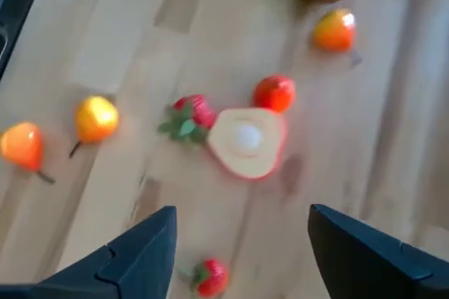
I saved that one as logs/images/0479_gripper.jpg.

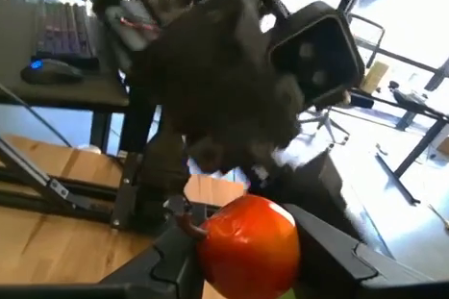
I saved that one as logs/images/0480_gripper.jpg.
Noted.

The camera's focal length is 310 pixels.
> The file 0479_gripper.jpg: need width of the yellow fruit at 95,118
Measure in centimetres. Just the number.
3.1
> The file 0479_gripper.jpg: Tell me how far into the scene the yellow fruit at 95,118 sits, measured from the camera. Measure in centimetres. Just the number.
22.4
